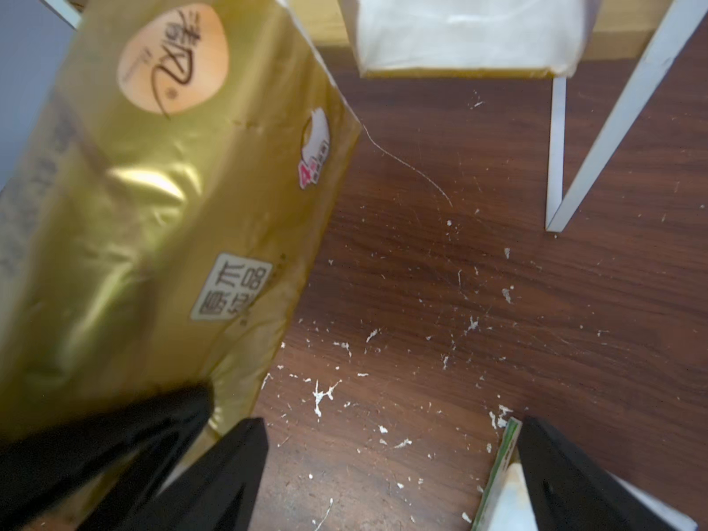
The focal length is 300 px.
Is it the case that the surface at (544, 260) lies farther from the camera than the surface at (209, 500)? Answer yes or no.
yes
Would you say the surface at (494, 275) sits under 45 cm away from the camera? Answer yes or no.
yes
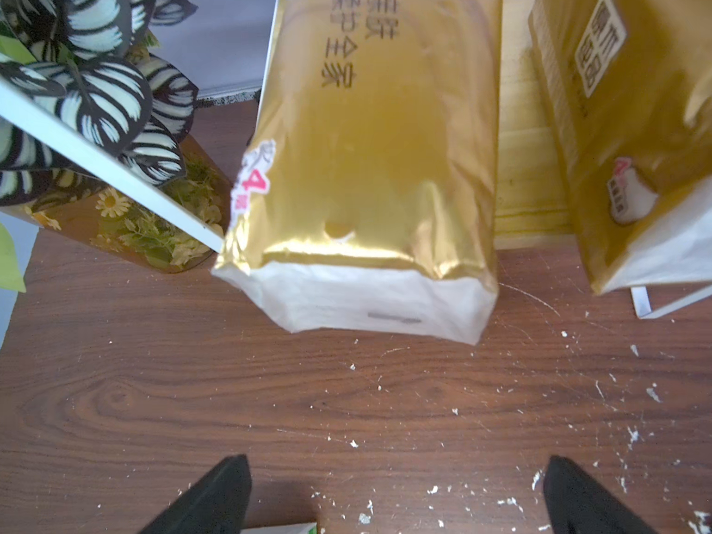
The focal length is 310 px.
Is it the case that the surface at (178, 284) lies farther from the camera than the surface at (650, 477)? Answer yes or no.
yes
Would you say the surface at (686, 384) sits under 54 cm away from the camera? Answer yes or no.
yes
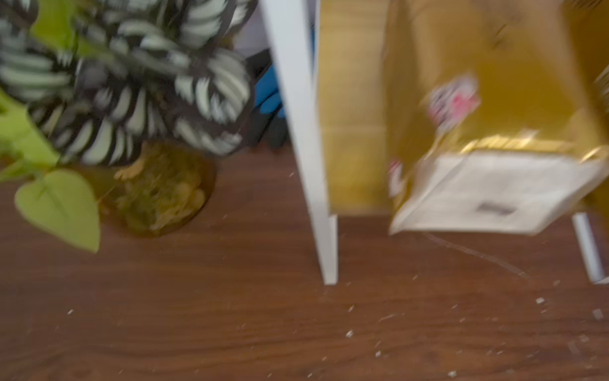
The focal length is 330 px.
Is it the case that the surface at (324, 200) lies farther from the camera than the surface at (543, 304)? Answer yes or no.
no
Would you say the surface at (240, 25) sits under 50 cm away from the camera? Answer yes or no.
yes
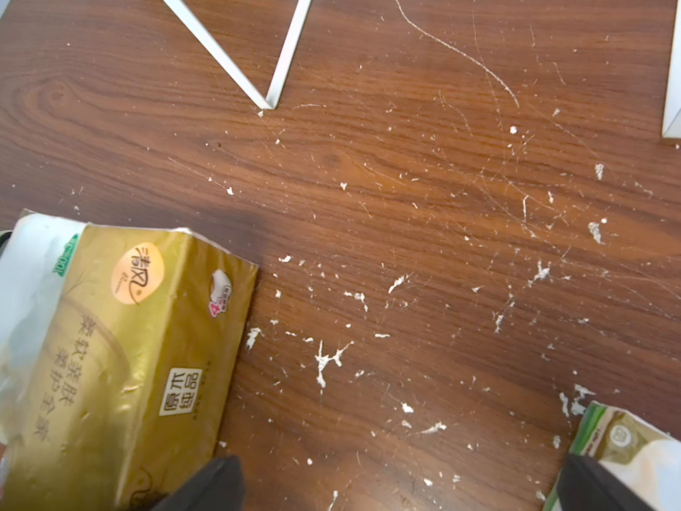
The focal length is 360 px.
Is it the case that the surface at (258, 452) lies farther from the camera than the surface at (627, 250)? Answer yes or no.
yes
Would you say the surface at (532, 407) sits under 40 cm away from the camera? Answer yes or no.
yes
